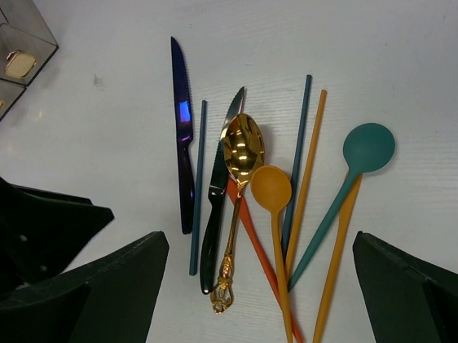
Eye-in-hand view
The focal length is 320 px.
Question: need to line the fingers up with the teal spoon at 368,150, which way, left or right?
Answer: right

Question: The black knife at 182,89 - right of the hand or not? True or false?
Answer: False

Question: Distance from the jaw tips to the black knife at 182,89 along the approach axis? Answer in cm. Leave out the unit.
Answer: 22.7

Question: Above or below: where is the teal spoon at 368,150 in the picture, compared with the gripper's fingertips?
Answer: Above

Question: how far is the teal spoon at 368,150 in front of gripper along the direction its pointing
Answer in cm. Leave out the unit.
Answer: 12.4

